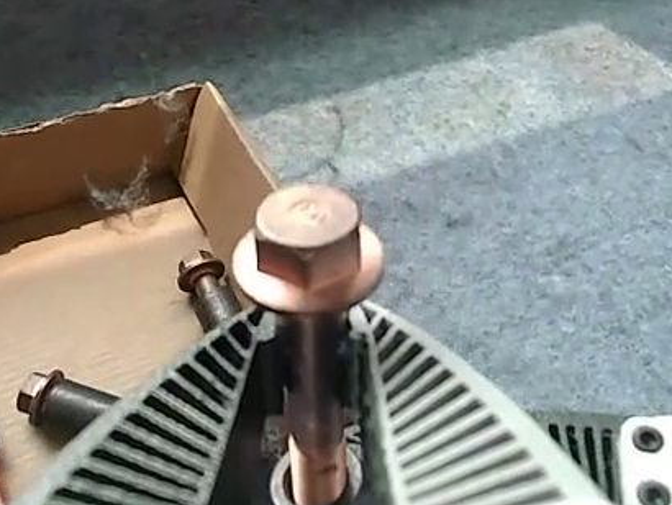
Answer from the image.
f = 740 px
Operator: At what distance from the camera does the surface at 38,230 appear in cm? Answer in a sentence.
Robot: The distance between the lens and the surface at 38,230 is 32.4 cm.
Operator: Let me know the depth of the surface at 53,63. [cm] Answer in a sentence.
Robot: In camera coordinates, the surface at 53,63 has a depth of 40.1 cm.
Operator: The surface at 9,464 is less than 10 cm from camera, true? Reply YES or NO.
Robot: NO
